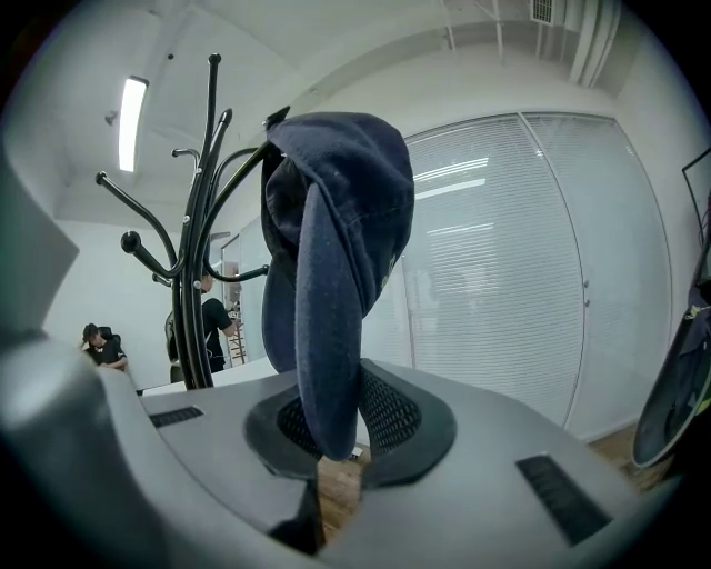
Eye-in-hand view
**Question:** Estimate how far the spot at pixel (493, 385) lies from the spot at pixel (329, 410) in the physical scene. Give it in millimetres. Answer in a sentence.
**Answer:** Between the spot at pixel (329, 410) and the spot at pixel (493, 385), the distance is 1143 millimetres.

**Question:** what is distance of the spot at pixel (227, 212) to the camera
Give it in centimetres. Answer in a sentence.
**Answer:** The z-distance from the camera to the spot at pixel (227, 212) is 224.3 centimetres.

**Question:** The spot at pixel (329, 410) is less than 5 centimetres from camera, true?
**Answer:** No

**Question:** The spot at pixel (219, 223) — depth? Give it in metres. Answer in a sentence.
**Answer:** Along the camera's viewing axis, the spot at pixel (219, 223) is 2.385 metres out.

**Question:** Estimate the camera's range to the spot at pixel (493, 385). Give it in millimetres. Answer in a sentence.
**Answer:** The camera sees the spot at pixel (493, 385) at a depth of 708 millimetres.

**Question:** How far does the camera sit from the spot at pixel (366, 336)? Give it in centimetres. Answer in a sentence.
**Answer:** The spot at pixel (366, 336) lies at roughly 109.1 centimetres from the camera.

